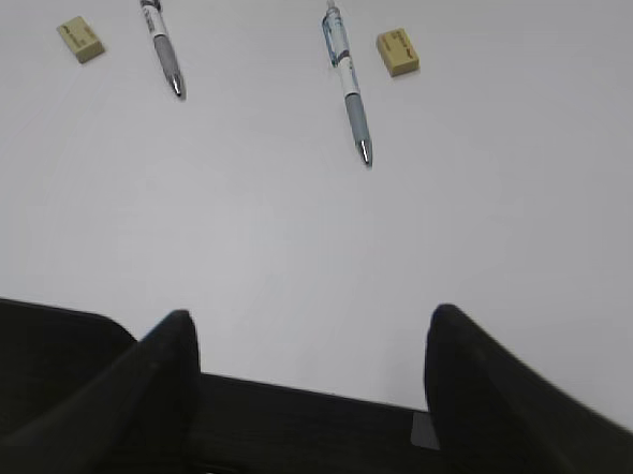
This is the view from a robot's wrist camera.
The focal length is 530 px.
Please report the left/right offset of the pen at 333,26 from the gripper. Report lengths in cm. 2.1 centimeters right
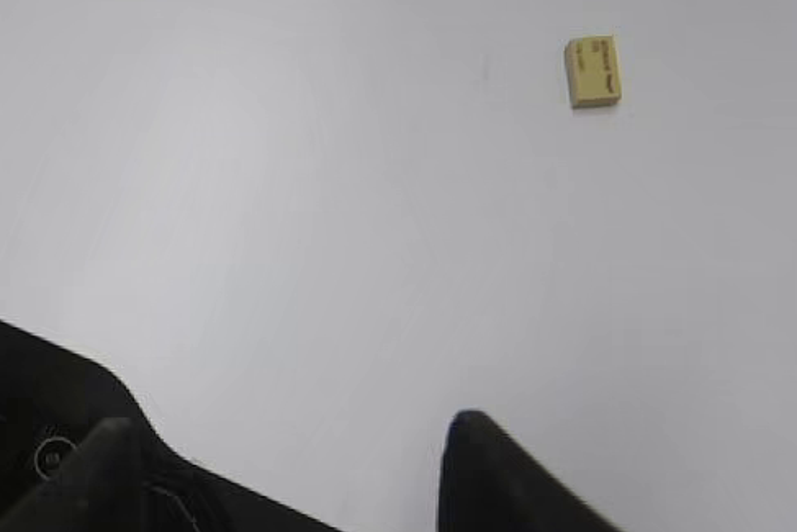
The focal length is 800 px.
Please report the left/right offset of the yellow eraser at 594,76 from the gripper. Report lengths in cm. 14.9 centimeters right
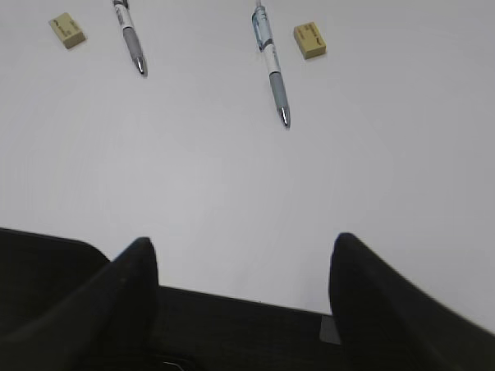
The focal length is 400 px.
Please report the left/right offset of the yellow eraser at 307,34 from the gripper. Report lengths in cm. 6.5 centimeters right
